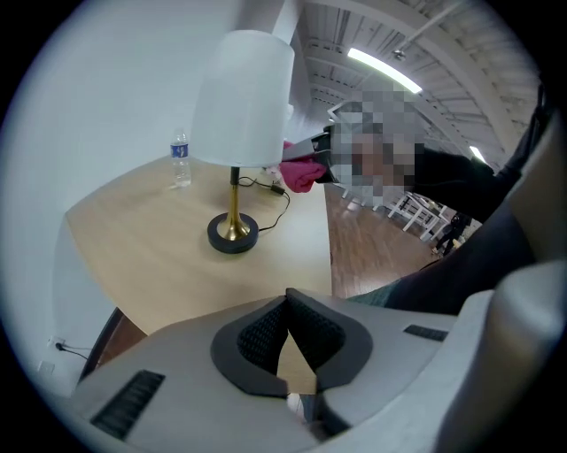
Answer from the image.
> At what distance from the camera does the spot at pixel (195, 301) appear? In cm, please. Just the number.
19.9
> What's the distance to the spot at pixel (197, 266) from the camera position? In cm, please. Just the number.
24.8
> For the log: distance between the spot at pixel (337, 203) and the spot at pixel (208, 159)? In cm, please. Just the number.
274.0
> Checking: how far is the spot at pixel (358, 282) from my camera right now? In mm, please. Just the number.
1296
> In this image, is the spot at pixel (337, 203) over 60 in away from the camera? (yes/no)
Yes
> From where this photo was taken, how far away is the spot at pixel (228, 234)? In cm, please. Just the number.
30.1
